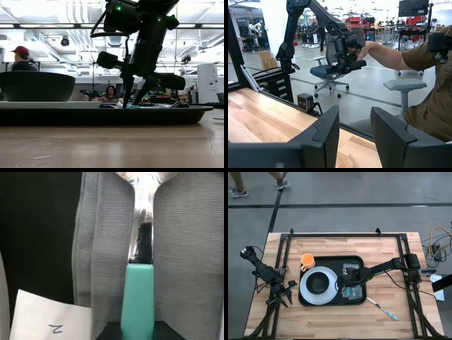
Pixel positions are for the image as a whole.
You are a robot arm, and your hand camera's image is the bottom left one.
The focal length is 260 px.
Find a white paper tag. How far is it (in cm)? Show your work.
Pixel: (51, 332)
Endpoints: (13, 316), (90, 337)
Span in pixels = √((90 − 13)² + (337 − 316)²) = 80 px
Real span ≈ 3.6 cm
Depth = focal length × real span / span in pixels = 260 × 3.6 / 80 = 11.7 cm
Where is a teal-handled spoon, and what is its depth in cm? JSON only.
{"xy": [138, 181], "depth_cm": 9.9}
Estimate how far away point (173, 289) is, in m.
0.111
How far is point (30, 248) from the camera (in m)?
0.126
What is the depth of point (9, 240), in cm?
12.8
